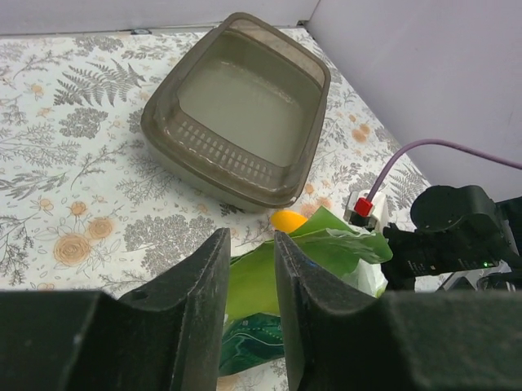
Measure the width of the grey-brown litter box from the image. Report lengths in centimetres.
Probably around 25.8 centimeters.
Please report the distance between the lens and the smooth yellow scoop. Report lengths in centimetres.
47.2 centimeters.
